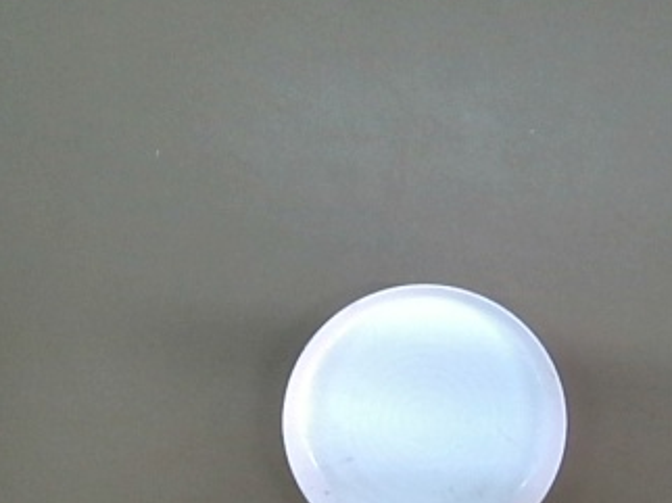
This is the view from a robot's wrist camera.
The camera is 53.5 cm above the table.
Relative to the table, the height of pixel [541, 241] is 0.0 cm.
